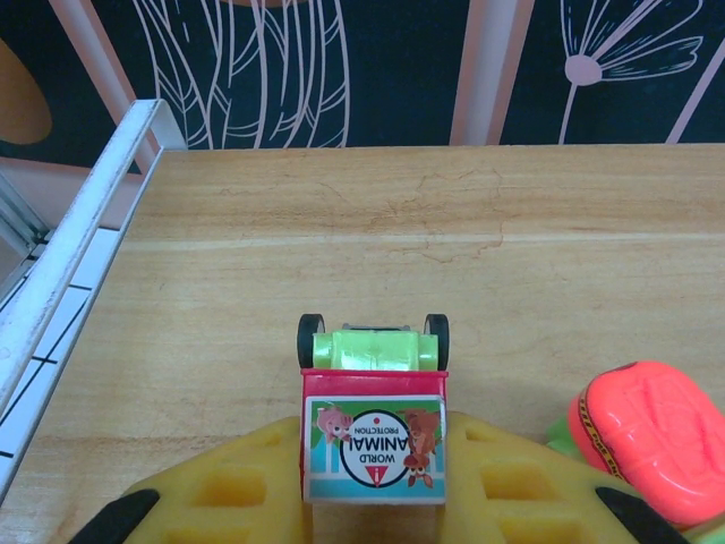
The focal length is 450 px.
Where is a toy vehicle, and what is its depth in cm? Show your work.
Location: (374, 380)
Endpoints: (373, 326), (373, 502)
Size in the image = 502 - 326 = 176 px
Real size ~ 2.9 cm
Distance from the camera = focal length * real size / size in the image = 450 * 2.9 / 176 = 7.4 cm
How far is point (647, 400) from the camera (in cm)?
8.7
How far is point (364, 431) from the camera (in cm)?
7.5
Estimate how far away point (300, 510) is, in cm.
6.7
